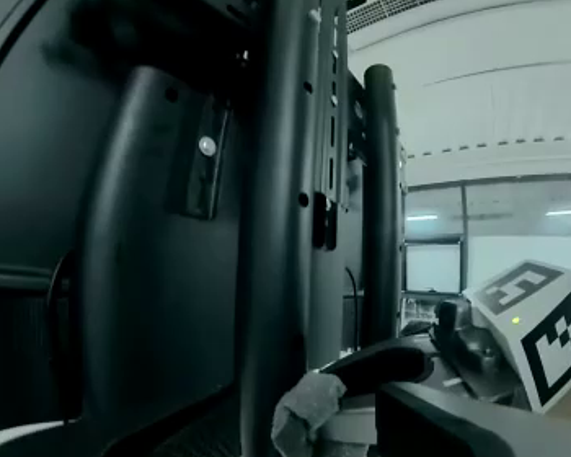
(1) Find the depth of the surface at (395, 105).
a) 69cm
b) 20cm
c) 37cm
d) 10cm
Solution: c
(2) Tell me the distance from the viewpoint to the TV stand @ (279, 265).
a) 7cm
b) 15cm
c) 29cm
d) 4cm
Solution: b
(3) In this picture, how far from the camera is the surface at (527, 227)?
a) 250cm
b) 133cm
Solution: a
(4) How far is the surface at (110, 353) from me, looking through this camera?
a) 15cm
b) 24cm
c) 10cm
Solution: a
(5) how far away is the surface at (424, 410) from the TV stand @ (279, 265)
a) 22cm
b) 11cm
c) 6cm
Solution: b
(6) What depth would a depth sensor at the camera report for the surface at (387, 56)?
a) 75cm
b) 145cm
Solution: b
(7) Find the distance between the surface at (488, 100) and the camera.
a) 1052cm
b) 339cm
c) 597cm
d) 192cm
Solution: d
